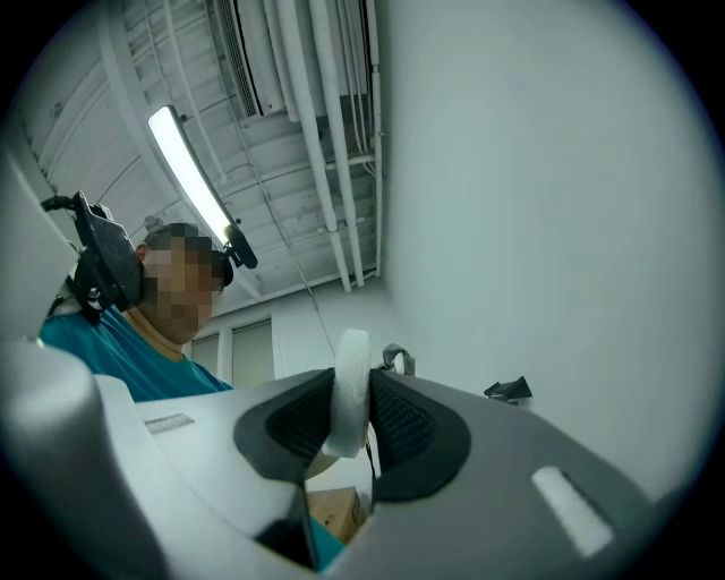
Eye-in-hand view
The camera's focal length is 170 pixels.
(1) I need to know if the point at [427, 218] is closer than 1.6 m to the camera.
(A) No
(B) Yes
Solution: (B)
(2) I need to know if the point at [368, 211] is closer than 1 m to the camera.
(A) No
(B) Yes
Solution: (A)
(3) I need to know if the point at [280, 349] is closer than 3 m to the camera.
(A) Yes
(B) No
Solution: (A)
